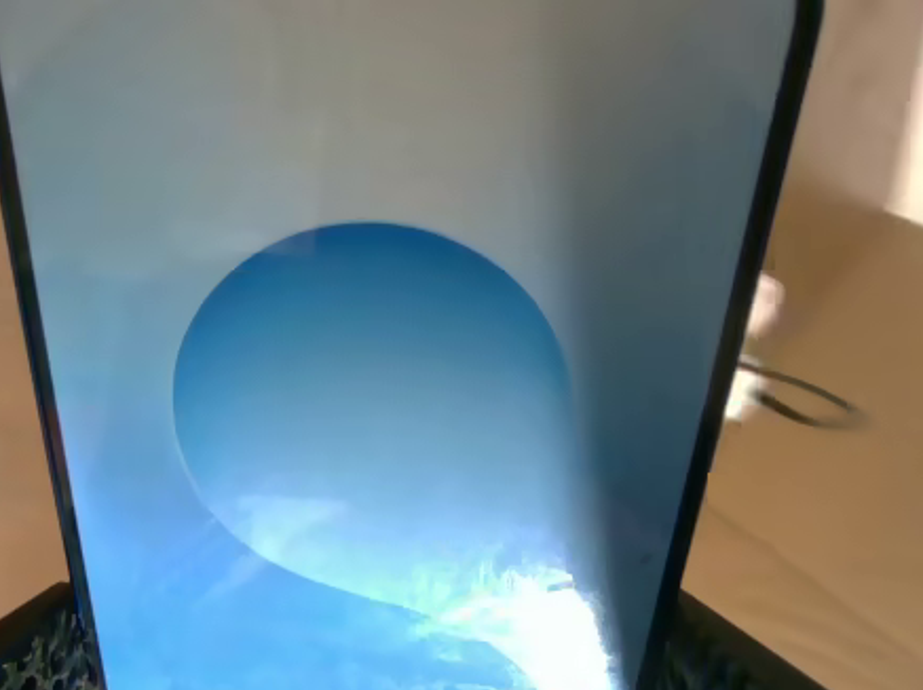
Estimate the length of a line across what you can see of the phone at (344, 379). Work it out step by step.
Real span ≈ 7.6 cm
Opposite edges: (34, 379), (729, 379)
Span in the image = 729 − 34 = 695 px
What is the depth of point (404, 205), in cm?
6.8
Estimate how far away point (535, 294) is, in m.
0.07
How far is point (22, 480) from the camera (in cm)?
18.2
